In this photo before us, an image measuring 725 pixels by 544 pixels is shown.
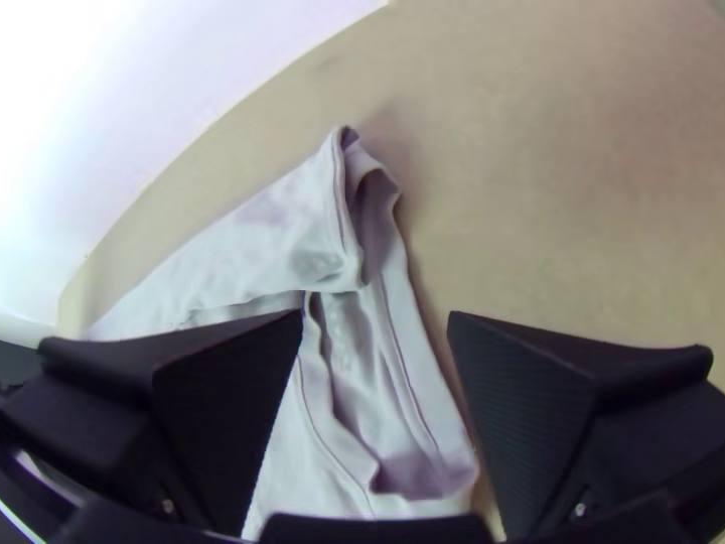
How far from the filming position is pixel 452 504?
0.476ft

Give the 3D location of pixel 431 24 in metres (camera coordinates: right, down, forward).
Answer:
(0.052, -0.189, 0.213)

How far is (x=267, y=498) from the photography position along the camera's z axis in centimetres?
20.1

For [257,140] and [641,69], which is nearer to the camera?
[641,69]

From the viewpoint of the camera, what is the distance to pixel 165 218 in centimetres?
34.5

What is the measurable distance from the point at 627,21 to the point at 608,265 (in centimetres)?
17.4

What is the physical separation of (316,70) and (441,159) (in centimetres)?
16.2

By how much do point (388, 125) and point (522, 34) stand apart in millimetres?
116

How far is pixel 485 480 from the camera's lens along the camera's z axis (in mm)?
140

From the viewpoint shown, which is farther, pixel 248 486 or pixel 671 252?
pixel 671 252

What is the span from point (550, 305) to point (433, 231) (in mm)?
73

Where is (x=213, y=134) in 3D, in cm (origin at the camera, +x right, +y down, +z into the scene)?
(-16.4, -14.5, 33.0)

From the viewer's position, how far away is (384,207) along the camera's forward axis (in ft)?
0.648

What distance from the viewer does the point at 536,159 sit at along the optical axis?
159 mm

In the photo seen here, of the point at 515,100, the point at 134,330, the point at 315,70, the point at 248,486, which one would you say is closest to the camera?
the point at 248,486

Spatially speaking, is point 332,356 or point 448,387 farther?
point 332,356

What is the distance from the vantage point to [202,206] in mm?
304

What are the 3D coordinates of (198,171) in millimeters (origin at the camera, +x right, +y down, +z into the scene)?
(-174, -101, 326)

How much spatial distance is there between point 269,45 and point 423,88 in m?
0.191

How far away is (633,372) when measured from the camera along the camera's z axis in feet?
0.129

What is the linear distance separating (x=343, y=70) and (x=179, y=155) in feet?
0.790

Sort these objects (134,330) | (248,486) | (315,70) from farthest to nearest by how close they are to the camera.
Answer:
(134,330)
(315,70)
(248,486)

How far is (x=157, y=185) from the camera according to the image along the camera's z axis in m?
0.380
